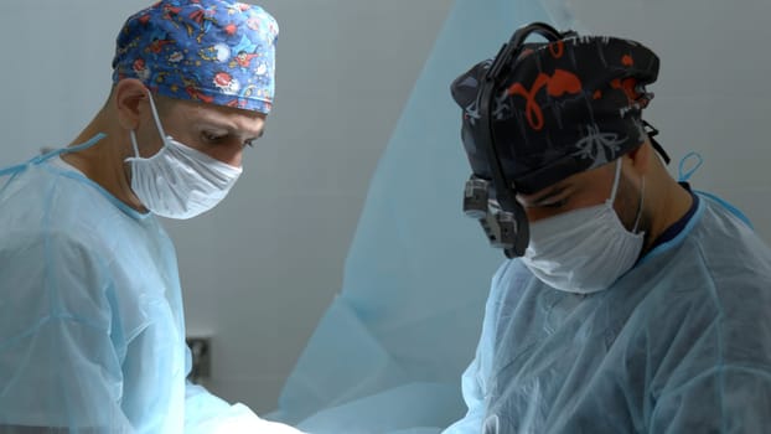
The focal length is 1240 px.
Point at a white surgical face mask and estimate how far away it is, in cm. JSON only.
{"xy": [584, 247], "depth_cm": 145.3}
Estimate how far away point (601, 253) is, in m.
1.46
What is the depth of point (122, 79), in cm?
174.2
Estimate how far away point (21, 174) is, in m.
1.67
